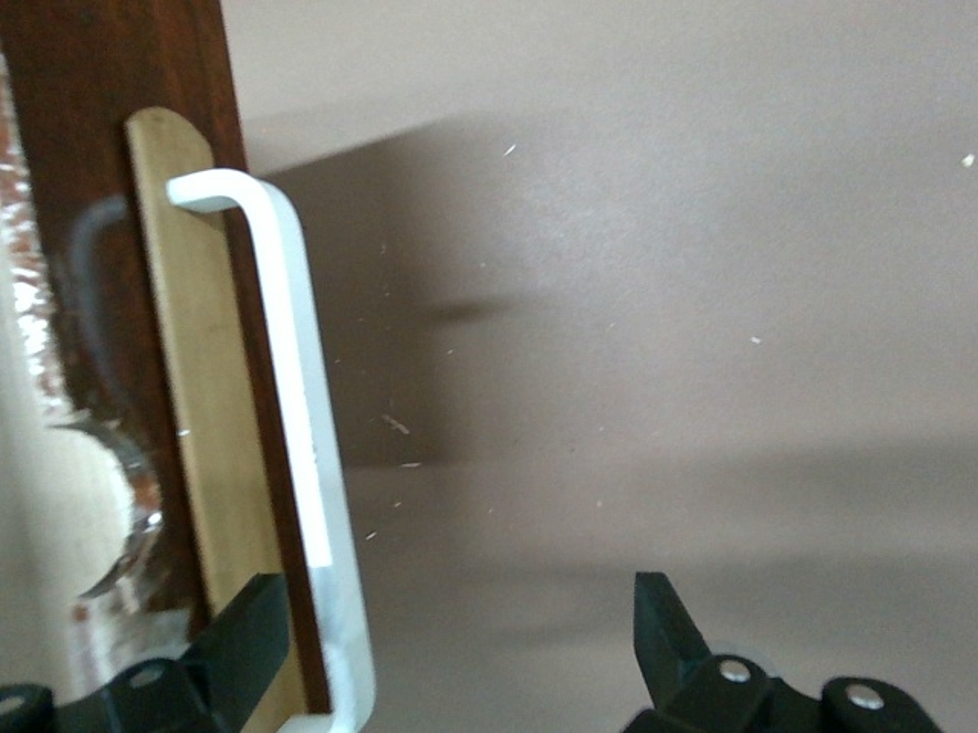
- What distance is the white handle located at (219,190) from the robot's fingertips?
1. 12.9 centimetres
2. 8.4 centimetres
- 1. 12.9 centimetres
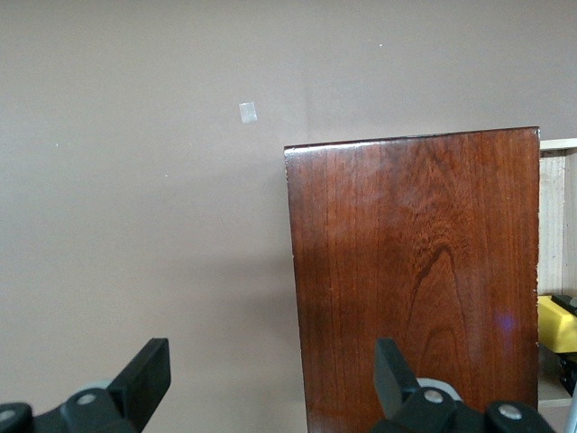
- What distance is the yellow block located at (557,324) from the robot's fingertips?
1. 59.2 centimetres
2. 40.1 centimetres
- 2. 40.1 centimetres
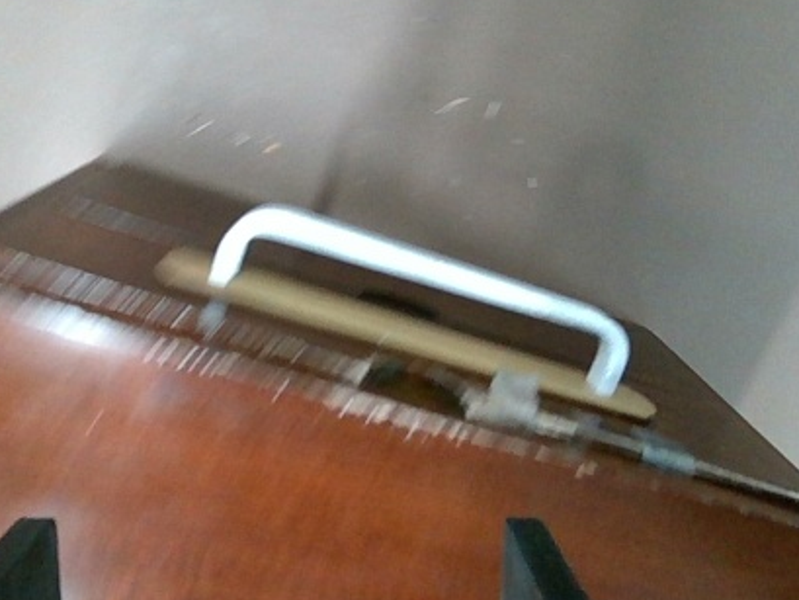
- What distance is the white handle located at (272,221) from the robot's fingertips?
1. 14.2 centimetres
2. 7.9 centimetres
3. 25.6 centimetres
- 1. 14.2 centimetres
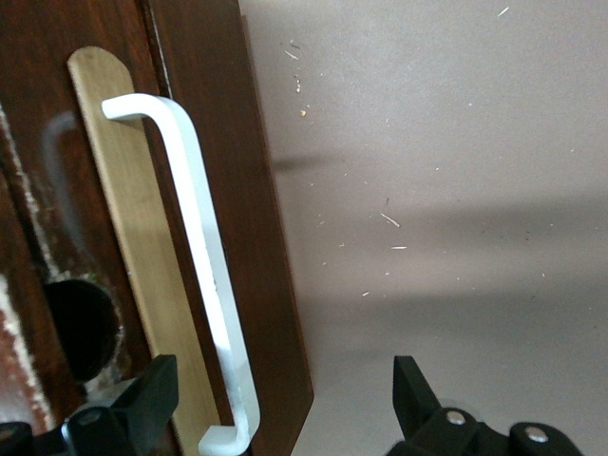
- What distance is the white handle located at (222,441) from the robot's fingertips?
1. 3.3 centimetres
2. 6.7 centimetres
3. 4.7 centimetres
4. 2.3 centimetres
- 3. 4.7 centimetres
